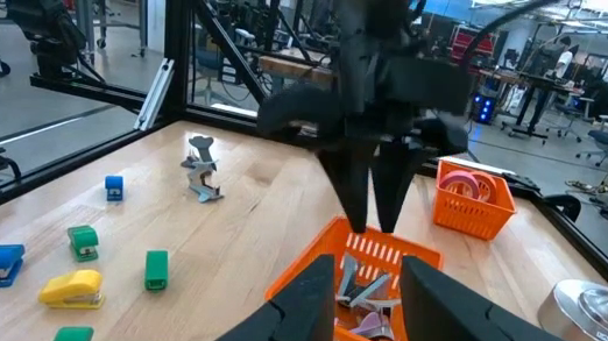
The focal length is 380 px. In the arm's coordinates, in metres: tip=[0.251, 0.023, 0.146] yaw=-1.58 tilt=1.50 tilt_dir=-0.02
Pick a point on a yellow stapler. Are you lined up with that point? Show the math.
Yellow stapler: pixel (70, 291)
Where the gripper would land if lowered vertically: below the image
Offset right in the image: about -0.178 m
Offset up in the image: about 0.129 m
Image right, in the arm's axes = (cos(yaw), sin(yaw)) = (cos(-1.58), sin(-1.58)) = (-0.009, -1.000)
Image up, in the arm's axes = (-sin(yaw), cos(yaw)) = (1.000, -0.009)
Move = offset right * image right + offset up * image up = -0.178 * (-0.009, -1.000) + 0.129 * (1.000, -0.009) = (0.131, 0.177) m
Goal = tip + move = (0.251, 0.023) + (0.131, 0.177) = (0.382, 0.200) m
Length of the move = sqrt(0.131^2 + 0.177^2) = 0.220 m
Lined up (within 0.02 m)? 0.220 >= 0.02, so no
